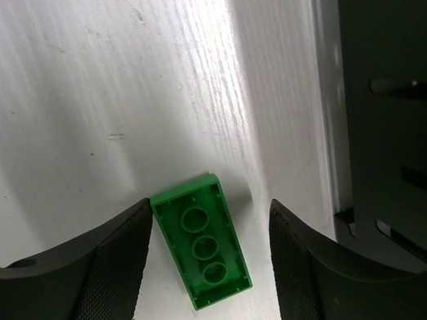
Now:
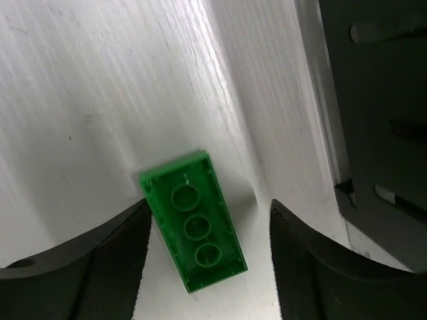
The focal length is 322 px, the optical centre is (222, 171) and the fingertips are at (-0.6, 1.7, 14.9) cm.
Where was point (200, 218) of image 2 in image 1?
[209, 238]
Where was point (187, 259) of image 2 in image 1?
[194, 278]
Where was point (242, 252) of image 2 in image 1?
[247, 270]
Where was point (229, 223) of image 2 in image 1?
[235, 243]
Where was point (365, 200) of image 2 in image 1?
[365, 232]
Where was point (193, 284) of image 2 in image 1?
[201, 301]
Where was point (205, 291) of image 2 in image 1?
[209, 308]
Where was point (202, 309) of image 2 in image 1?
out of view
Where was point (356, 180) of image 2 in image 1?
[357, 212]
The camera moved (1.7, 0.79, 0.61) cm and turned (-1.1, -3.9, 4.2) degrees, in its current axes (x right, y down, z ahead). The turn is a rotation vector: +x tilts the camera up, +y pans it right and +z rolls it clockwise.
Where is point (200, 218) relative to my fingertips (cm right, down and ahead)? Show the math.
Same point in image 1: (209, 238)
Lens distortion: small
Without the rotation = (209, 238) rotated by (1.1, 3.9, -4.2) degrees = (236, 232)
Shift in x = 236 − 200 = 36 px
Pixels from centre = 236 − 222 = 14 px
Depth = (focal length × move right − pixels from centre × move ahead) ÷ shift = (322 × 1.7 − 14 × 0.61) ÷ 36 = (547.4 − 8.54) ÷ 36 = 538.86 ÷ 36 = 15.0 cm
Right of the camera = (x − centre x) × depth ÷ focal length = (200 − 222) × 15.0 ÷ 322 = -1.0 cm
Down from the camera = (y − centre y) × depth ÷ focal length = (218 − 171) × 15.0 ÷ 322 = 2.2 cm
From the fingertips = (right, down, depth) − fingertips = (-1.0, 2.2, 15.0) − (-0.6, 1.7, 14.9) = (-0.4, 0.5, 0.1) cm
Is that point where the fingertips would close? yes
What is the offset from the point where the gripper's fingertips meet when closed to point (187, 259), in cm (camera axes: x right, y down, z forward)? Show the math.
Same point in image 1: (194, 278)
Lens distortion: small
Without the rotation = (194, 278) rotated by (1.1, 3.9, -4.2) degrees = (224, 272)
Shift in x = 224 − 187 = 37 px
Pixels from centre = 224 − 222 = 2 px
Depth = (focal length × move right − pixels from centre × move ahead) ÷ shift = (322 × 1.7 − 2 × 0.61) ÷ 37 = (547.4 − 1.22) ÷ 37 = 546.18 ÷ 37 = 14.8 cm
Right of the camera = (x − centre x) × depth ÷ focal length = (187 − 222) × 14.8 ÷ 322 = -1.6 cm
Down from the camera = (y − centre y) × depth ÷ focal length = (259 − 171) × 14.8 ÷ 322 = 4.0 cm
From the fingertips = (right, down, depth) − fingertips = (-1.6, 4.0, 14.8) − (-0.6, 1.7, 14.9) = (-1.0, 2.3, -0.1) cm
Is that point where the fingertips would close? maybe
